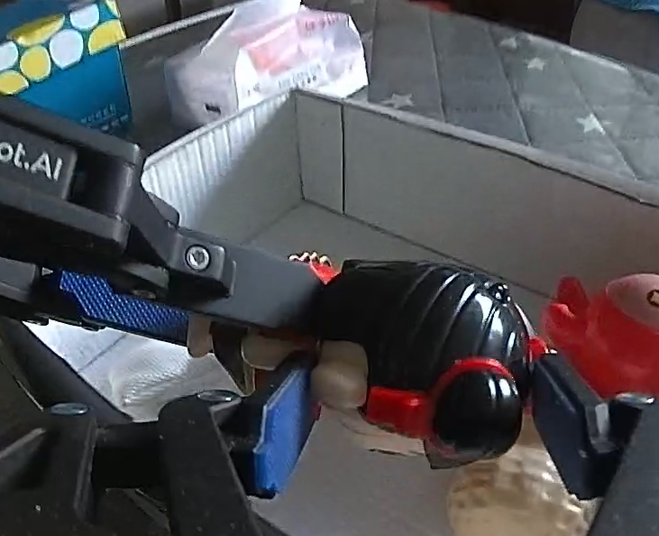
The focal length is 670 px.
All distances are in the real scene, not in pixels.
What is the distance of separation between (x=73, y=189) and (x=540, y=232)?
0.708ft

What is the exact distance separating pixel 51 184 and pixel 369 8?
2.012 feet

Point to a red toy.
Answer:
(641, 329)

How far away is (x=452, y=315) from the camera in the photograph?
0.431 feet

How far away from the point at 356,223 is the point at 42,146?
0.829 feet

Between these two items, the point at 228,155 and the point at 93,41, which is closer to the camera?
the point at 228,155

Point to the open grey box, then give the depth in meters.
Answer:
(602, 184), 0.251 meters

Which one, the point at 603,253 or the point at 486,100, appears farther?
the point at 486,100

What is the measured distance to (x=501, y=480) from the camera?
0.181 metres

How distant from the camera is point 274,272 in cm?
16.3

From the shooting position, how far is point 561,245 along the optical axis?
276mm

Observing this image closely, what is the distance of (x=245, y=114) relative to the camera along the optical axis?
12.27 inches

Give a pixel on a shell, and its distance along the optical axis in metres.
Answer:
(515,501), 0.177 metres

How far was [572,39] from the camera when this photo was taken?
46.47 inches

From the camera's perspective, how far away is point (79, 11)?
406mm

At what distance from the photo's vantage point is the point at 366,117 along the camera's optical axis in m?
0.312

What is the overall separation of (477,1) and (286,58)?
219.1cm

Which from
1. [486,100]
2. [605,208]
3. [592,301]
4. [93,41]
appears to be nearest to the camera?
[592,301]

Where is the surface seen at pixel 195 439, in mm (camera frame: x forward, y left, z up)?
(86, 18, -23)

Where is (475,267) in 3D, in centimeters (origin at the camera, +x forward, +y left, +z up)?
(31.5, -6.9, 0.0)
